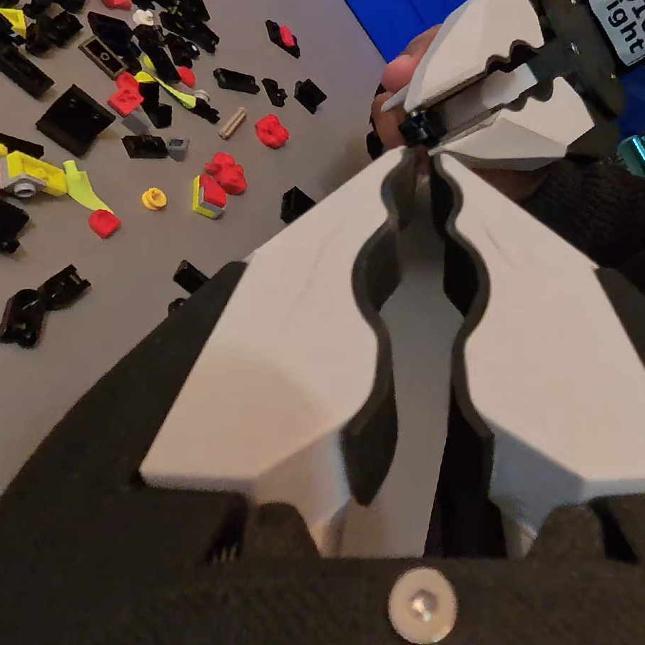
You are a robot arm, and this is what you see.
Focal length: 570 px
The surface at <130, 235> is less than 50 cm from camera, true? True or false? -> True
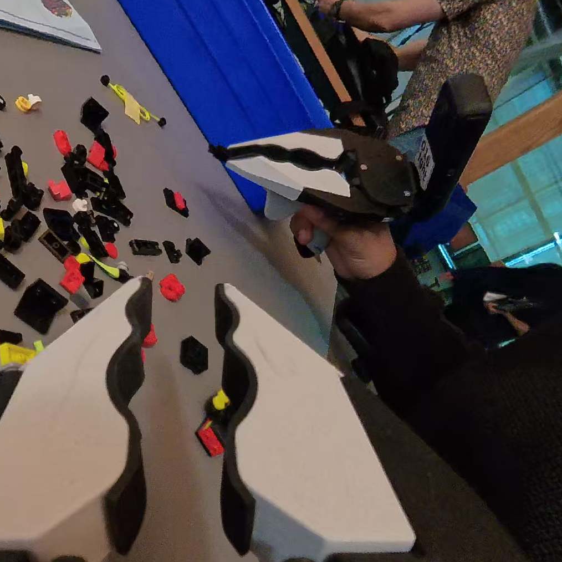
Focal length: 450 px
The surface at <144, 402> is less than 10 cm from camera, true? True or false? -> False
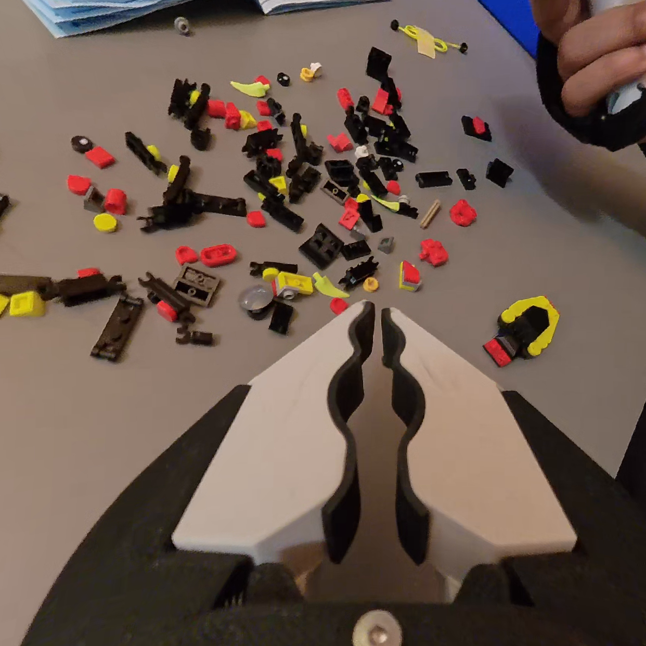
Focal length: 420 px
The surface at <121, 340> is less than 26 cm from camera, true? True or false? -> True
